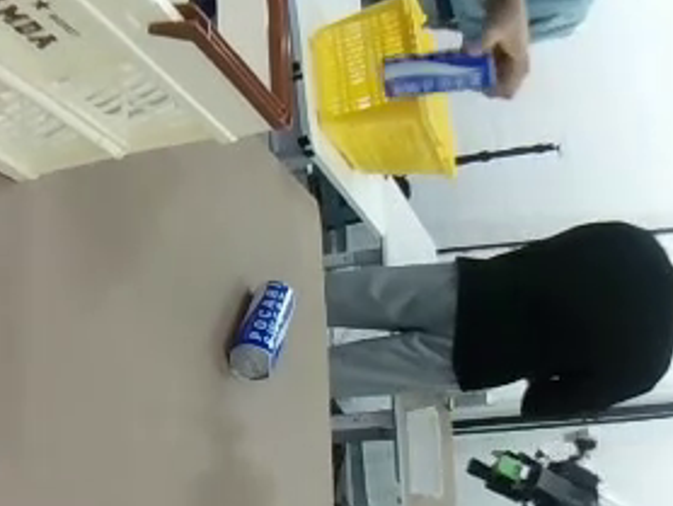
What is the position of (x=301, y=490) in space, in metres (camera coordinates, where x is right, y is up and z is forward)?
(-0.044, -0.318, 1.147)

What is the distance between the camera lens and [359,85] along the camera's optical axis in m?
1.579

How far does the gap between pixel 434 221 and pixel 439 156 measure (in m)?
3.588

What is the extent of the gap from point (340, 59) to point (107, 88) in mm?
1153

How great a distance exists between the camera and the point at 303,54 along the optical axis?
1576mm

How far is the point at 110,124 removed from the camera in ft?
1.747

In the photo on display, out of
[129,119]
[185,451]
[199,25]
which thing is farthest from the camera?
[185,451]

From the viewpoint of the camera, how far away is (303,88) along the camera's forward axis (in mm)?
1519

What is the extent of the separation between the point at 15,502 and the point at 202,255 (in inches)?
16.64

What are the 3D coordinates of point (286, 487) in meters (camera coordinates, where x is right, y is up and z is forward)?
(-0.061, -0.299, 1.092)

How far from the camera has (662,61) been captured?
16.464ft

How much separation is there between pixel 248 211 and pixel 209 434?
1.025ft

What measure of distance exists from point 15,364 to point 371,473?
3.598 metres

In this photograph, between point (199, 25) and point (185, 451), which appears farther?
point (185, 451)

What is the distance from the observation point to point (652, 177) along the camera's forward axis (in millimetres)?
4860

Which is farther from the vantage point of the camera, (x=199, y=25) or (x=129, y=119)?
(x=129, y=119)

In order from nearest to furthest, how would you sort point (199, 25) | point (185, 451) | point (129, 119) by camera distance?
point (199, 25)
point (129, 119)
point (185, 451)

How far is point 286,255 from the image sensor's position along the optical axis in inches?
47.99

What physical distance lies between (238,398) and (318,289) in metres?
0.392

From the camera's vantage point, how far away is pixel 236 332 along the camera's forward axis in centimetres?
98.3

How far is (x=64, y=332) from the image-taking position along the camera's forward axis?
64.0cm

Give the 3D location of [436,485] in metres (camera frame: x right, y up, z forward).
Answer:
(0.365, -0.805, 2.994)

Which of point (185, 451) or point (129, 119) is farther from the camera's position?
point (185, 451)
